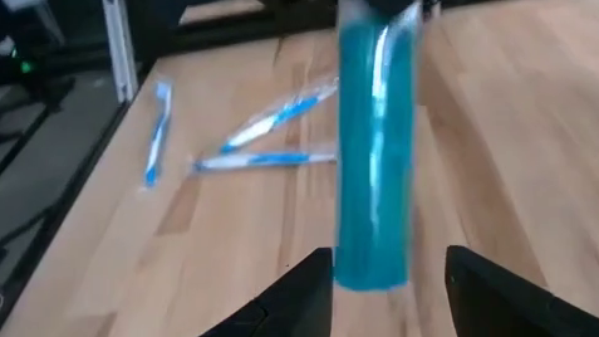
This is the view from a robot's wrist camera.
Hey, how wide's the translucent blue tube at column 378, row 42? Tell me briefly.
Looks like 2cm.
How far does the translucent blue tube at column 378, row 42 extend at its longest? Answer in a sentence.
That's around 7cm.
Please tell me the depth of the translucent blue tube at column 378, row 42 as seen from the camera. Answer in a sentence.
I'd estimate 10cm.
